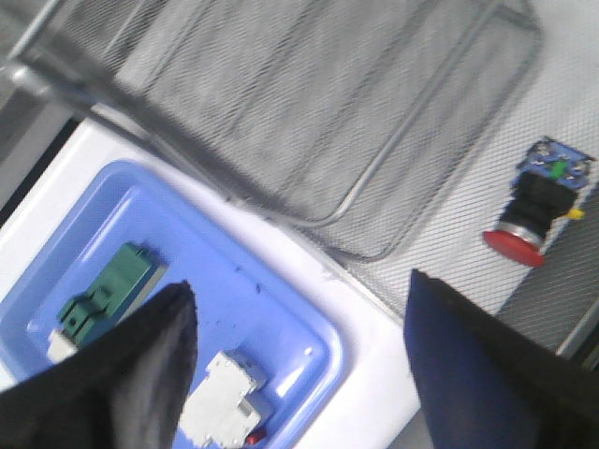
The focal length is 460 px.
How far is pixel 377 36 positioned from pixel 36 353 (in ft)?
1.584

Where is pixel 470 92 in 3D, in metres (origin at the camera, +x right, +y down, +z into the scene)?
(0.151, -0.099, 0.411)

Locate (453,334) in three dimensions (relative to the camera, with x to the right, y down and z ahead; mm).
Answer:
(30, 26, 90)

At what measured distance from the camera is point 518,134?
1.291 ft

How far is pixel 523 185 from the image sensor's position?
27.9 cm

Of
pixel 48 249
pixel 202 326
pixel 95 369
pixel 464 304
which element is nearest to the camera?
pixel 95 369

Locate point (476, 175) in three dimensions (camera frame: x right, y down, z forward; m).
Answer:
(0.153, -0.024, 0.399)

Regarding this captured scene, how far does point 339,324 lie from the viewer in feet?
1.380

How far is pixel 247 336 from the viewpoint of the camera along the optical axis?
1.445 ft

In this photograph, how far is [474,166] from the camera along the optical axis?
0.401 metres

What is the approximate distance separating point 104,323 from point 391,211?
29.7cm

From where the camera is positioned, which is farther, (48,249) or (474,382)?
(48,249)

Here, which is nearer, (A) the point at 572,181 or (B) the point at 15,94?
(A) the point at 572,181

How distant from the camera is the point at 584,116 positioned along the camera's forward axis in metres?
0.380

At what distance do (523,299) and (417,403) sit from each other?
12.3cm

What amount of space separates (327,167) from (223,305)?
170mm

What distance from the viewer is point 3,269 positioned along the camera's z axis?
545 mm

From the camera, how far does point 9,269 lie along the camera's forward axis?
0.542 m

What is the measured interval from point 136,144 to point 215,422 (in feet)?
0.833

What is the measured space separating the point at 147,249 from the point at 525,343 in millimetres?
460

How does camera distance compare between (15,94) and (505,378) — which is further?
(15,94)

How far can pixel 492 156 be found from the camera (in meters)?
0.397

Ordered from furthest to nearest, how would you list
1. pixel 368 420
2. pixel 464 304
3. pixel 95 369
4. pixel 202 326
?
pixel 202 326 > pixel 368 420 > pixel 464 304 > pixel 95 369
